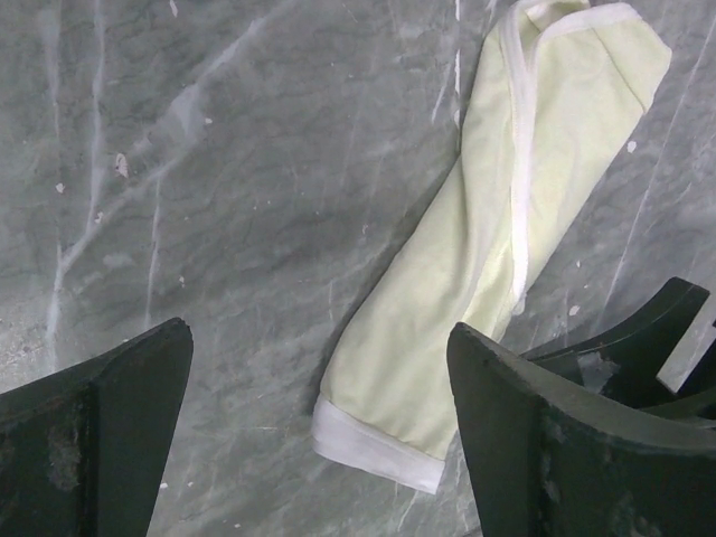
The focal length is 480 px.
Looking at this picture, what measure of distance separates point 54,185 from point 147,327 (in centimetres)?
5.8

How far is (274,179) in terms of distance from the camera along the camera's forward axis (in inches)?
7.12

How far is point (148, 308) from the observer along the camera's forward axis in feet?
0.566

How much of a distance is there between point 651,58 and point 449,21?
10.3 cm

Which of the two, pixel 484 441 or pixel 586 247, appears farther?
pixel 586 247

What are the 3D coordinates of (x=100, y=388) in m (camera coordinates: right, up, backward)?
(-0.050, -0.023, -0.090)

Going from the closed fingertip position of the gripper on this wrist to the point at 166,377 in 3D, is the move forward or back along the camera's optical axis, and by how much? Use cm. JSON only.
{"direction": "back", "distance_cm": 2.4}

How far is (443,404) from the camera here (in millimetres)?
222

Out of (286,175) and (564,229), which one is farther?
(564,229)

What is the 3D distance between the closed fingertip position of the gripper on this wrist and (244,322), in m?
0.054

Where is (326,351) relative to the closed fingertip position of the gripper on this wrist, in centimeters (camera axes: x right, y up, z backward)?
(-0.1, -1.8, -6.5)

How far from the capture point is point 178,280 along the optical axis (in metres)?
0.175

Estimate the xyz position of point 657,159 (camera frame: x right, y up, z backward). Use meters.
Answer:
(0.170, 0.062, -0.280)

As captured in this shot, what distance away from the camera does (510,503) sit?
0.314 ft

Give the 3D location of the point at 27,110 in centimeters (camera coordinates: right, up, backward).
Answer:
(-9.9, 4.7, -13.9)

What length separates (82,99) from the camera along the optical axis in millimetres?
145

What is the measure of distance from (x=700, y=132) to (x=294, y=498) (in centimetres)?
30.7

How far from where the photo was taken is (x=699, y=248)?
32.8 cm

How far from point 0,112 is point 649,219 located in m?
0.320

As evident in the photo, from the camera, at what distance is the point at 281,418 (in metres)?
0.213

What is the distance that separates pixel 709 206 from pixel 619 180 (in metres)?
0.096

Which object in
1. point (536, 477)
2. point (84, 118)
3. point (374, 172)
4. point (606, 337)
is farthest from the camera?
point (606, 337)

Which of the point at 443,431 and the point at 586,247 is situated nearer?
the point at 443,431

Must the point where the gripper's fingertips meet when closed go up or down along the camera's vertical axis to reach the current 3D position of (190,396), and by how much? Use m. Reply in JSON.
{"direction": "down", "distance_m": 0.033}

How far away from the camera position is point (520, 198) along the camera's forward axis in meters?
0.220

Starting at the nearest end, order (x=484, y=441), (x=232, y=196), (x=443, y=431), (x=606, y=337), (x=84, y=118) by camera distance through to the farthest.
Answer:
(x=484, y=441) → (x=84, y=118) → (x=232, y=196) → (x=443, y=431) → (x=606, y=337)

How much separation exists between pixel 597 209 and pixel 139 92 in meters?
0.235
